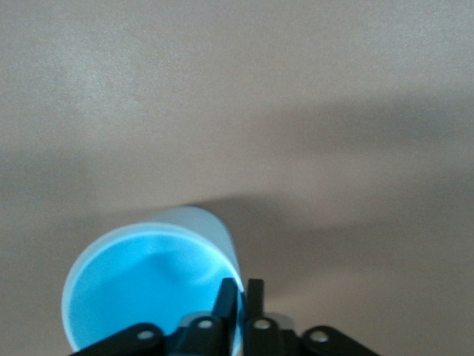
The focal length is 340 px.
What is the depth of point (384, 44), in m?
0.199
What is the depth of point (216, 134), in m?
0.210
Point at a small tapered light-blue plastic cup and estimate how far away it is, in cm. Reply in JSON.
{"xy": [147, 285], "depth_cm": 19.8}
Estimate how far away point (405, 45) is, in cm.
19.9
